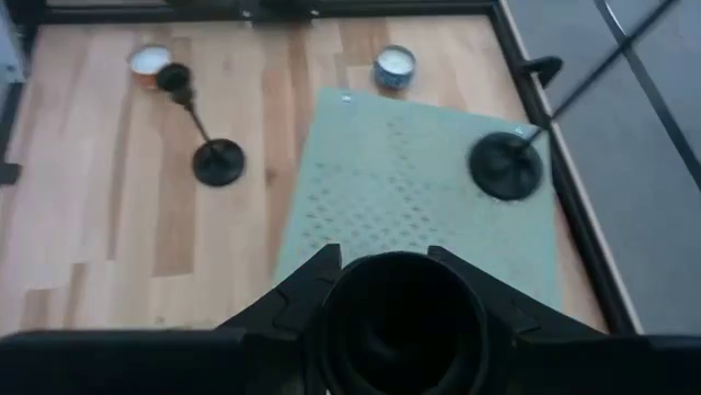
Length of the straight line joining the spot at pixel (x=364, y=25) and the spot at pixel (x=656, y=184), in inches?
Answer: 69.4 inches
Measure the spot at pixel (x=108, y=308) to the spot at pixel (x=257, y=272), straight line. In inches, please.
Answer: 6.5 inches
Ranking the spot at pixel (x=108, y=308) and the spot at pixel (x=364, y=25) by distance from the camera, which comes out farther?
Answer: The spot at pixel (x=364, y=25)
How far back from the lens is the spot at pixel (x=20, y=92), in inches?
Answer: 19.3 inches
